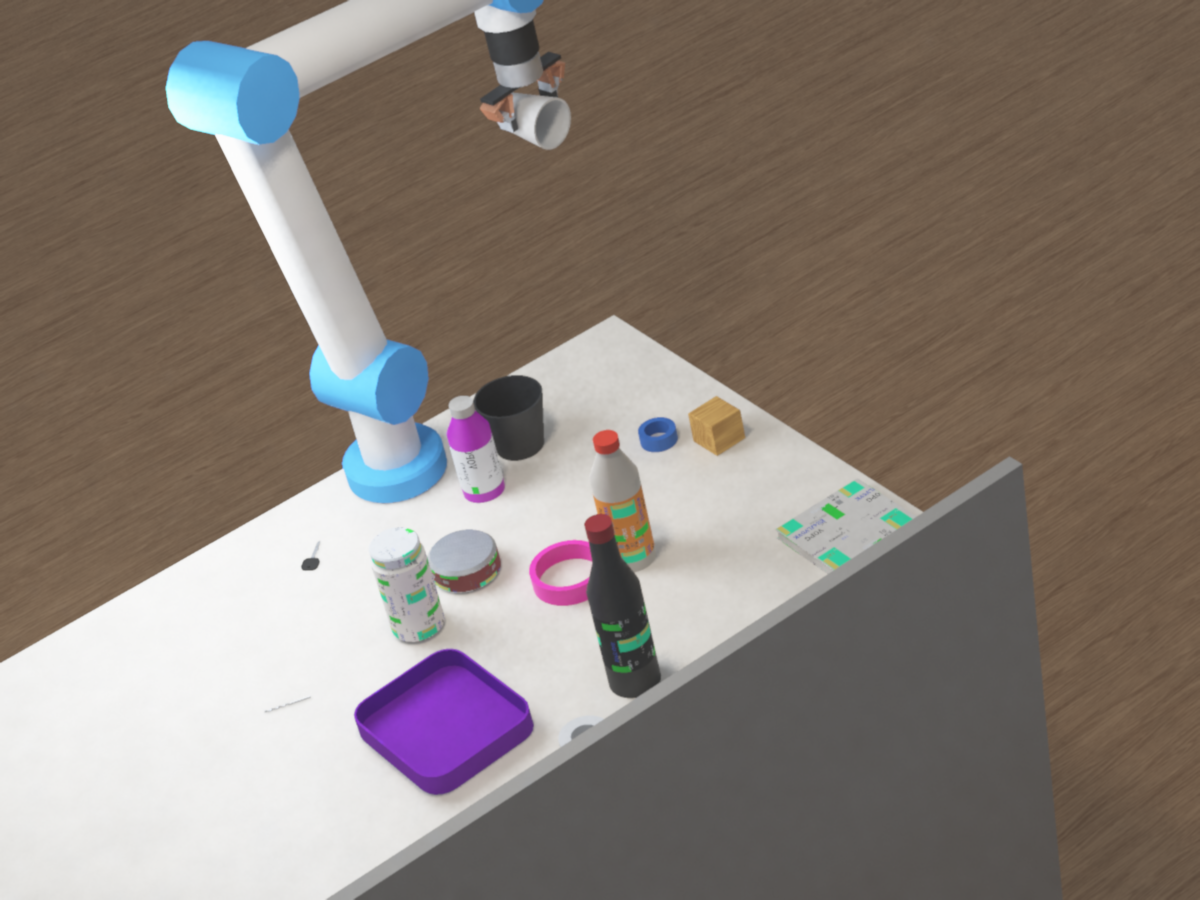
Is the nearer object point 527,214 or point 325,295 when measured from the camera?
point 325,295

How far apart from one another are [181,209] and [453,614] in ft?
8.751

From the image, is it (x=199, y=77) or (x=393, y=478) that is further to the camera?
(x=393, y=478)

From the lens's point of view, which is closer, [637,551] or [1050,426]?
[637,551]

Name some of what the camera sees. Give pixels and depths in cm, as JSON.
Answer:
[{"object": "cube", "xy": [716, 425], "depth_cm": 292.4}, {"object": "key", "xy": [312, 560], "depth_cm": 292.6}]

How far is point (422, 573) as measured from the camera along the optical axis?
8.930 feet

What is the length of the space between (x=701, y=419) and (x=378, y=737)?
0.591 metres

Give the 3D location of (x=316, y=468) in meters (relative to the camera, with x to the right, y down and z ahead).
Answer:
(-0.526, 0.034, 4.396)

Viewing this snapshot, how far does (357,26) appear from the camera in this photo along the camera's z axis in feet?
8.969

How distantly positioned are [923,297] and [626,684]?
2.019 m

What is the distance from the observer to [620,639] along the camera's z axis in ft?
8.462

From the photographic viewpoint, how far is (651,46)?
17.900 feet

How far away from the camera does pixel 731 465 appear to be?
2.929m

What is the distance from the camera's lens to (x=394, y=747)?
2.636 meters

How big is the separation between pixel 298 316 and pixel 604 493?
220.1 centimetres

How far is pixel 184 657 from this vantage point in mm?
2829

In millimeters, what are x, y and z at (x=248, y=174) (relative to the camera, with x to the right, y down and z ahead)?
(-397, -311, 2677)

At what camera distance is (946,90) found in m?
5.060
